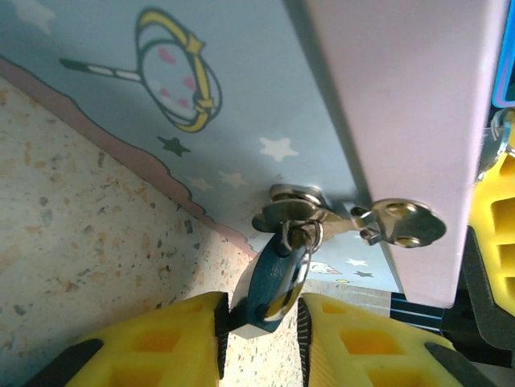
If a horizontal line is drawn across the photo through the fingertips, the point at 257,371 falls below it.
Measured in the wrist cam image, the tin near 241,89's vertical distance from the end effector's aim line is 0.07m up.
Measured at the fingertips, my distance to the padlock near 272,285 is 0.02m.
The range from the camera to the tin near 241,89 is 0.04m.
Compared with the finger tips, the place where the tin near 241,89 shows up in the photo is higher.
